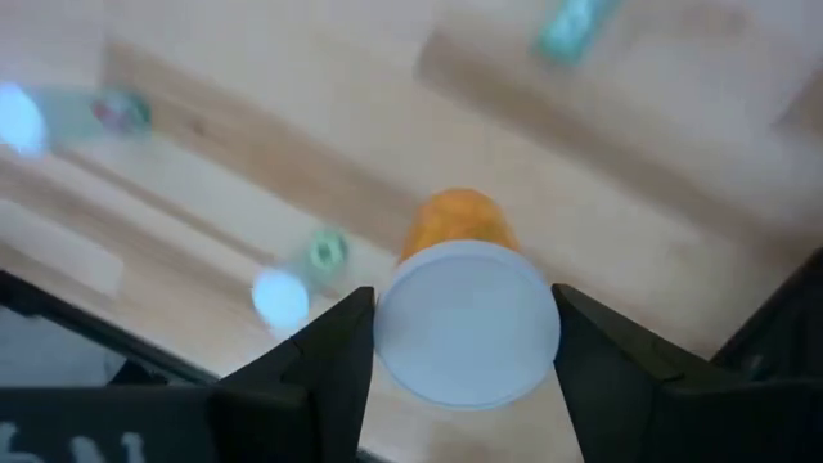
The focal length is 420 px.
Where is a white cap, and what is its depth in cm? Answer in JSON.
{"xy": [467, 319], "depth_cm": 9.3}
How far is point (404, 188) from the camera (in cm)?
21.9
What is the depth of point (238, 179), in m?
0.230
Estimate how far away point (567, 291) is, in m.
0.099
